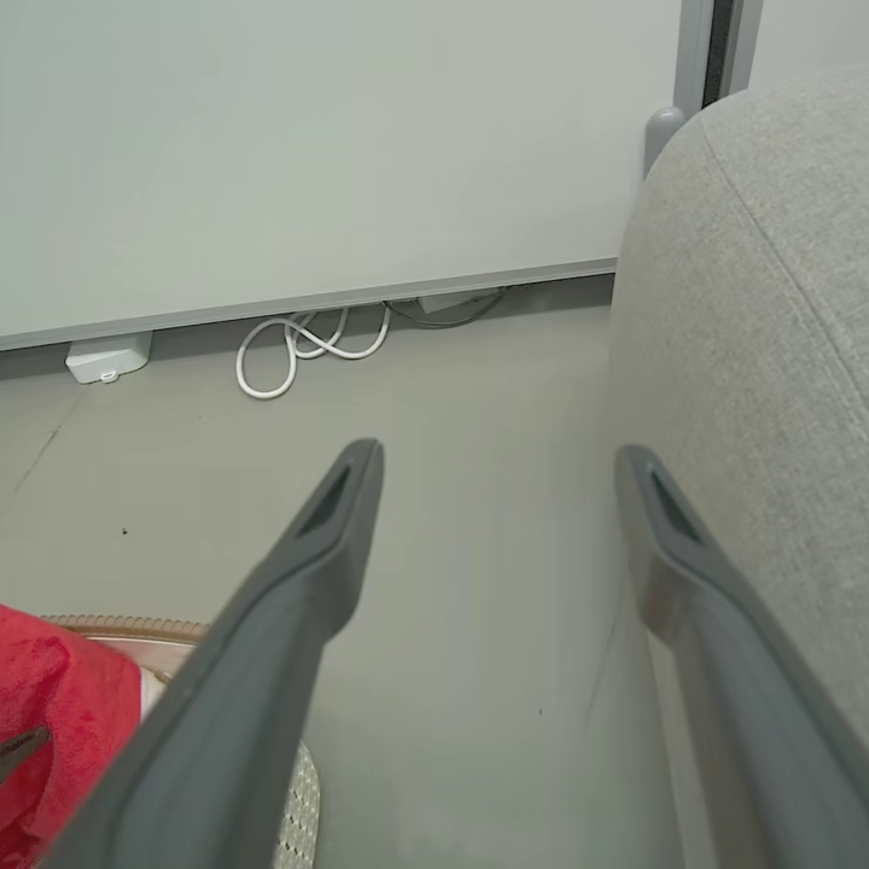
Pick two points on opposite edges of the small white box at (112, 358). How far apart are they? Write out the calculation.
Real size ~ 9.9 cm
Edges: (67, 365), (148, 354)
Size in the image = sqrt((148 - 67)**2 + (365 - 354)**2) = 82 px
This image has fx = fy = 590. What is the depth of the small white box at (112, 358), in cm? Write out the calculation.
Depth = focal length * real size / size in the image = 590 * 9.9 / 82 = 71.2 cm
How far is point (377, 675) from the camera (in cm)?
46.0
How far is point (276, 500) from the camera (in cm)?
59.3
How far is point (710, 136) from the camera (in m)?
0.301
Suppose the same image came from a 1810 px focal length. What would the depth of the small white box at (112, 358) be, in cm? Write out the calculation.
Depth = focal length * real size / size in the image = 1810 * 9.9 / 82 = 218.5 cm
